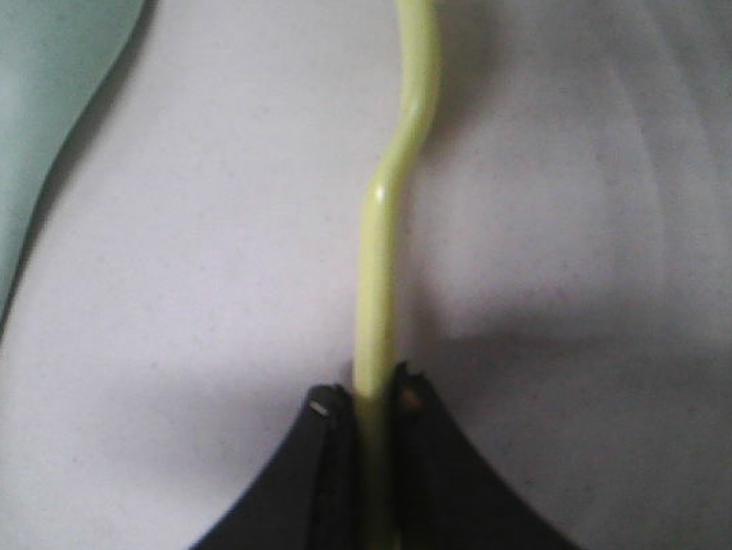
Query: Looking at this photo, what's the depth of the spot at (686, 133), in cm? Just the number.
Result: 11.8
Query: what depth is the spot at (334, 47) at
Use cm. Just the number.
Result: 12.8
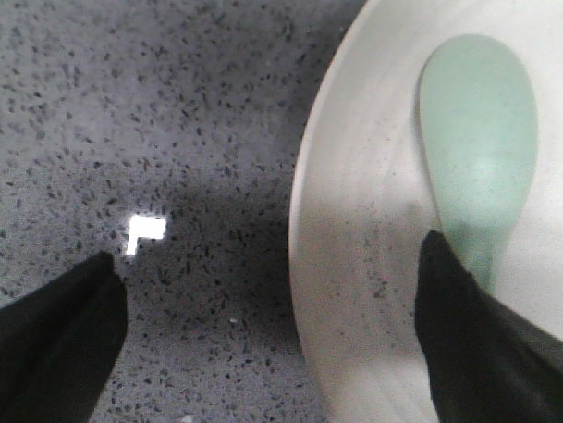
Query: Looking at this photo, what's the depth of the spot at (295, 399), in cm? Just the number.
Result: 15.8
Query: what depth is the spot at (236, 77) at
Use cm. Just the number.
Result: 14.8
